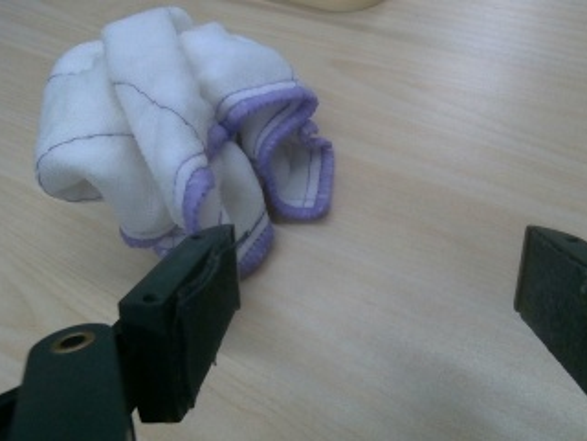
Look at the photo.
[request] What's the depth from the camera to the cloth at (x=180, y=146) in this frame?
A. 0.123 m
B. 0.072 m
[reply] A.
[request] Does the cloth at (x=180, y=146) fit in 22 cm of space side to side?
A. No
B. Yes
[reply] B.
